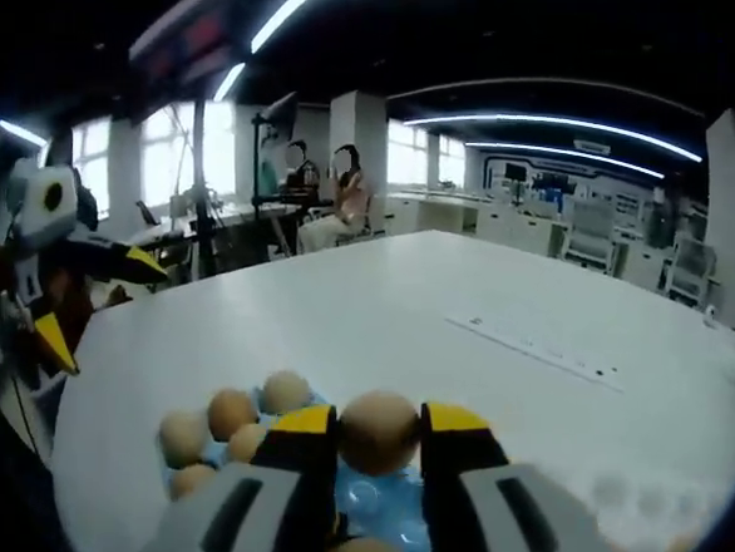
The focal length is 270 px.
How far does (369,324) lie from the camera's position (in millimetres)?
361

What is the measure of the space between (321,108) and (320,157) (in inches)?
40.97

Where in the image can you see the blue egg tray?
(380, 509)

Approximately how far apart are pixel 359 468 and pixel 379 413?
2.8 centimetres

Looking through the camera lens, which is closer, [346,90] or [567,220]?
[567,220]

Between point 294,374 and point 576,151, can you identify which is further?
point 576,151

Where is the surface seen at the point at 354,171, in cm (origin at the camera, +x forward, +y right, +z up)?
(211.5, -11.8, 89.1)

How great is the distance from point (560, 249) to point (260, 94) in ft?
16.392

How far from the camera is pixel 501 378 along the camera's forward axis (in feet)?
0.798

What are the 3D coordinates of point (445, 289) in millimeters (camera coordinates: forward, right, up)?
(479, 147, -25)

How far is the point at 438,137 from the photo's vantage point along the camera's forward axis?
220.83 inches

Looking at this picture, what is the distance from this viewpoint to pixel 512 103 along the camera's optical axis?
3366 mm

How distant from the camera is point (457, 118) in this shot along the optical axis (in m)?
4.390

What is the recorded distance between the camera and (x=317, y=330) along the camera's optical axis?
0.343 meters

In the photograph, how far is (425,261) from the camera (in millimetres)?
643

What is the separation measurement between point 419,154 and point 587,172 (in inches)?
171.17

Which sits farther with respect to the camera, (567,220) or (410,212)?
(410,212)

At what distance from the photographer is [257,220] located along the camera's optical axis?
5.532 ft
